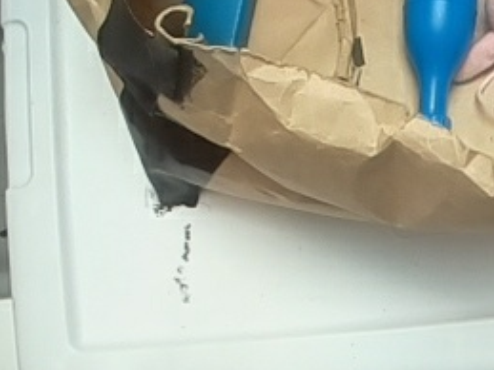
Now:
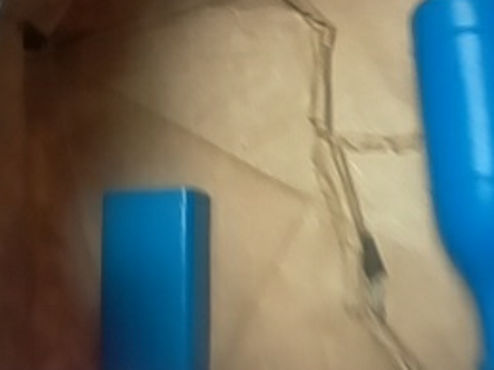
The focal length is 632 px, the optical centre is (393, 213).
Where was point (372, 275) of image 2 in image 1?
[356, 62]
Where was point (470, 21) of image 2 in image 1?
out of view
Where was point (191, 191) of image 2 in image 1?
out of view
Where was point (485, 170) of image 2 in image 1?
out of view
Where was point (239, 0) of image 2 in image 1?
out of view
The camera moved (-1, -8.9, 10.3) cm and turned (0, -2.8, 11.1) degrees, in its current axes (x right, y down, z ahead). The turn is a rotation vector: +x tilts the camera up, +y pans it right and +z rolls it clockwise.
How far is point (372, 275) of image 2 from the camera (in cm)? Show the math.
Match in image 1: (356, 62)
Lens distortion: small
Corrected for the turn = (356, 62) rotated by (0, 2.8, -11.1) degrees = (358, 69)
Disparity in y = 69 - 275 = -206 px
Pixels from centre = 69 - 213 = -144 px
Depth = (focal length * move down - pixels from centre * move ahead) / disparity = (632 * (-8.9) - (-144) * 10.3) / (-206) = (-5624.8 - (-1483.2)) / (-206) = -4141.6 / (-206) = 20.1 cm
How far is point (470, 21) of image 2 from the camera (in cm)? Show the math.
Match in image 1: out of view, so can't triangulate
Estimated depth ≈ 17.5 cm
